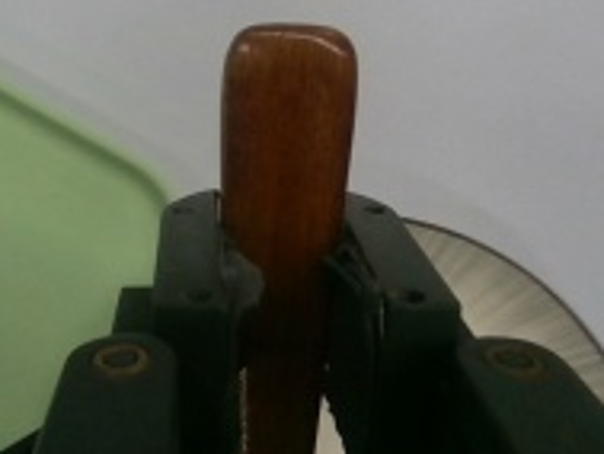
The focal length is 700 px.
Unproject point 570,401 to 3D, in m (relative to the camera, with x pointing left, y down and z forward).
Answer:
(-0.024, 0.016, 0.068)

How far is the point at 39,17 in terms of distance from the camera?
0.806 ft

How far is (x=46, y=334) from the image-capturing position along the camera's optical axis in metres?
0.232

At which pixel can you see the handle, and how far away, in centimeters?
(289, 129), 8.6 centimeters

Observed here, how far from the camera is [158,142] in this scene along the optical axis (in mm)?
247

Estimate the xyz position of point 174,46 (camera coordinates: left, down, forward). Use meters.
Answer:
(0.048, -0.067, 0.252)

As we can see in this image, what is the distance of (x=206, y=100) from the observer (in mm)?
251

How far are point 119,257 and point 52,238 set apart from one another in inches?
0.97

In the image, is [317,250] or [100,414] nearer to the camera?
[100,414]

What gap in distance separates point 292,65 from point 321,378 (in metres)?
0.043

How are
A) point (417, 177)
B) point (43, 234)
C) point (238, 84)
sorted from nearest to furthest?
point (238, 84) → point (43, 234) → point (417, 177)

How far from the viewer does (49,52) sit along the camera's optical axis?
0.803 ft

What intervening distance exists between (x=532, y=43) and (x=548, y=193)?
57 millimetres

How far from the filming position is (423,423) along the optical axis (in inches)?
3.10

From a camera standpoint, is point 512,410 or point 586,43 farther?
point 586,43

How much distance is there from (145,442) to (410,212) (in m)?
0.209

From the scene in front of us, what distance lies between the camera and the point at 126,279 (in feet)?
0.779

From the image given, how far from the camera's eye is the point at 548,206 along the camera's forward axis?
26.6 centimetres
